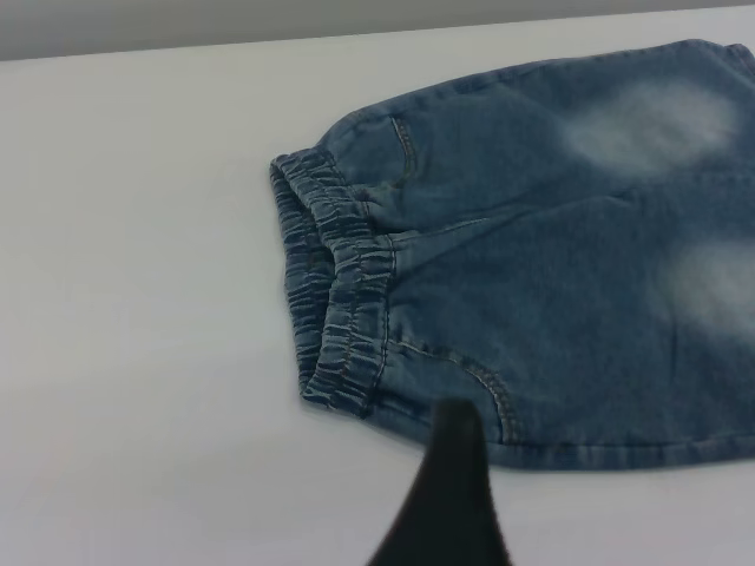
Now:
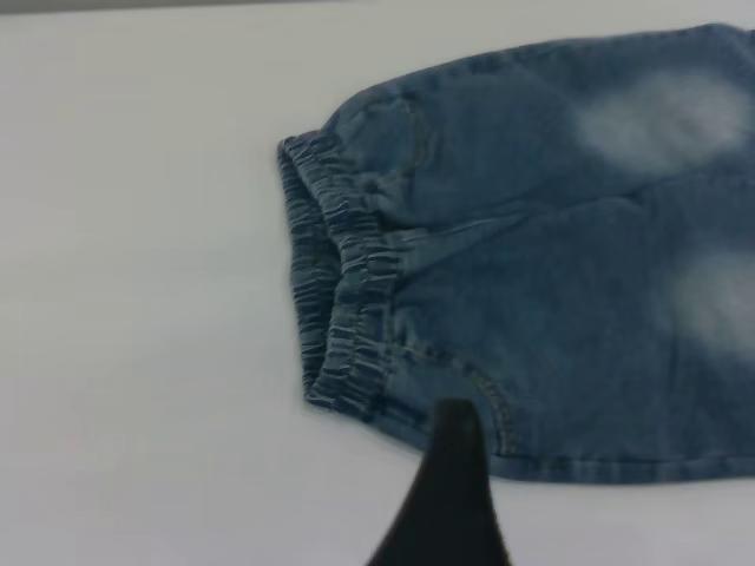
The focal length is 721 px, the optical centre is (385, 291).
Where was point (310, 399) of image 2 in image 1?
[306, 395]
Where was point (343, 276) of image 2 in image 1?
[337, 276]
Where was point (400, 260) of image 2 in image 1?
[393, 259]
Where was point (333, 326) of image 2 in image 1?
[328, 324]
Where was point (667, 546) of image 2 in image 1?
[681, 530]
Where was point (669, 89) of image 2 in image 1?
[650, 99]
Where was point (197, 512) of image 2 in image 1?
[193, 511]
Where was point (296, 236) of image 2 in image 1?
[290, 245]
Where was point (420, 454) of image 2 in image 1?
[420, 450]
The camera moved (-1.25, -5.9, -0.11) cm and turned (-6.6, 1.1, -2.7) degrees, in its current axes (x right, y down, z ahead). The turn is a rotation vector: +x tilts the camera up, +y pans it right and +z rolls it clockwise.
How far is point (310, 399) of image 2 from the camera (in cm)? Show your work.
Same point in image 1: (306, 395)
Lens distortion: small
With the camera's turn undone = (306, 395) rotated by (6.6, -1.1, 2.7) degrees = (290, 307)
Shift in y = 307 − 399 = -92 px
Pixels from centre = 307 − 291 = 16 px
Depth = (focal length × move down − pixels from centre × move ahead) / shift = (721 × (-5.9) − 16 × (-0.11)) / (-92) = (-4253.9 − (-1.76)) / (-92) = -4252.14 / (-92) = 46.2 cm
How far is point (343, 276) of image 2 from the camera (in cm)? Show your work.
Same point in image 1: (337, 276)
Lens distortion: small
With the camera's turn undone = (337, 276) rotated by (6.6, -1.1, 2.7) degrees = (325, 190)
Shift in y = 190 − 276 = -86 px
Pixels from centre = 190 − 291 = -101 px
Depth = (focal length × move down − pixels from centre × move ahead) / shift = (721 × (-5.9) − (-101) × (-0.11)) / (-86) = (-4253.9 − 11.11) / (-86) = -4265.01 / (-86) = 49.6 cm
